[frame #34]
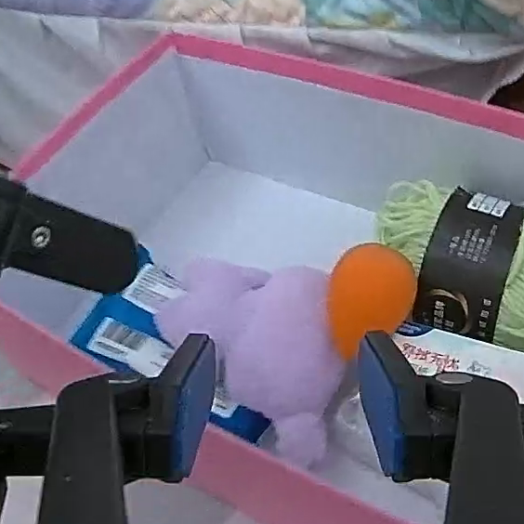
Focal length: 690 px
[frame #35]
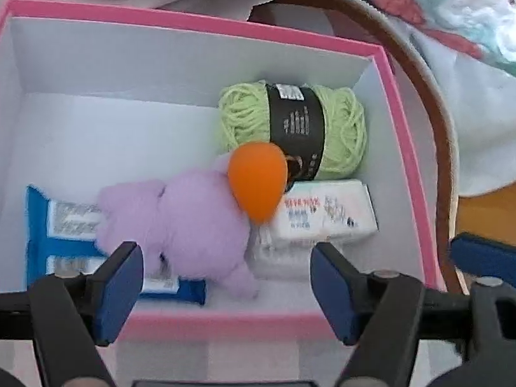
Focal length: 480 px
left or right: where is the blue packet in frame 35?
left
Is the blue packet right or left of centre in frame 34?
left
